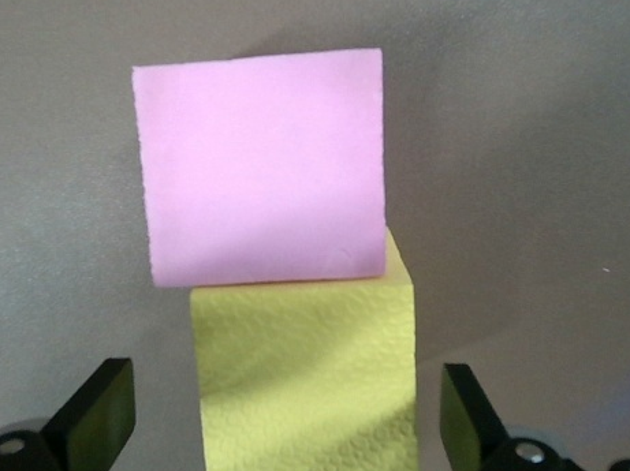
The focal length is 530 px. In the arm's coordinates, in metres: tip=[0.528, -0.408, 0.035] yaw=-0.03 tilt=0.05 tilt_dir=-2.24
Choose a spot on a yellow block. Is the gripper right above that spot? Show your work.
Yellow block: pixel (306, 381)
Spot straight below the gripper: (288, 390)
Offset right in the picture ≈ 0.008 m
Offset up in the picture ≈ 0.014 m
Picture right, in the arm's axes = (cos(yaw), sin(yaw)) = (cos(-0.03), sin(-0.03)) = (1.000, -0.030)
Picture up, in the arm's axes = (-sin(yaw), cos(yaw)) = (0.030, 1.000)
Move = offset right · picture right + offset up · picture up = 0.008 · (1.000, -0.030) + 0.014 · (0.030, 1.000) = (0.008, 0.014) m
Target = tip + move = (0.528, -0.408) + (0.008, 0.014) = (0.536, -0.394) m
Distance to move = √(0.008² + 0.014²) = 0.016 m
Lined up (within 0.02 m)? 0.016 < 0.02, so yes
